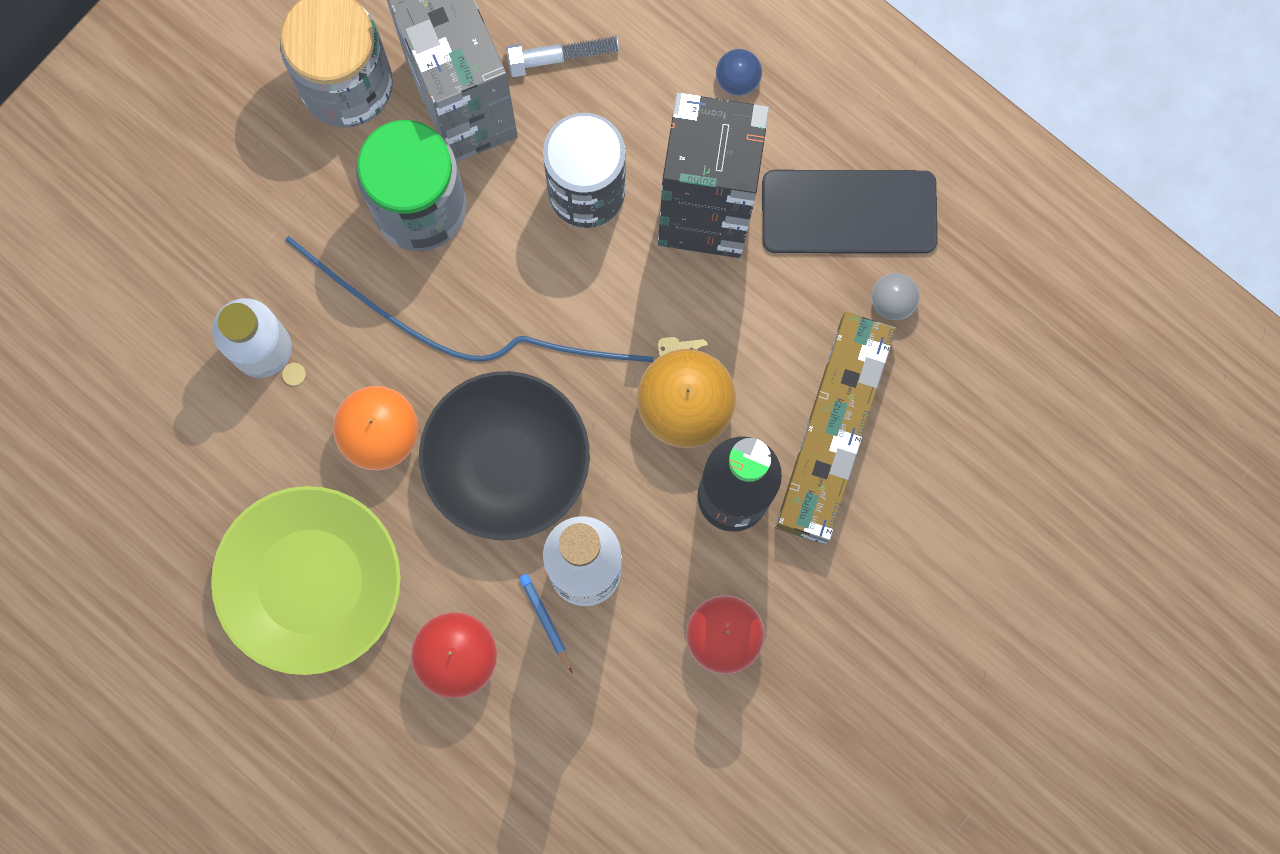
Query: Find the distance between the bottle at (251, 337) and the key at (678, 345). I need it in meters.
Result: 0.36
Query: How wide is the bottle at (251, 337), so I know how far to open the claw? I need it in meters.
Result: 0.05
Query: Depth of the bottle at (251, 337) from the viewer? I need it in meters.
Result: 1.60
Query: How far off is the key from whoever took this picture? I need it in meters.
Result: 1.70
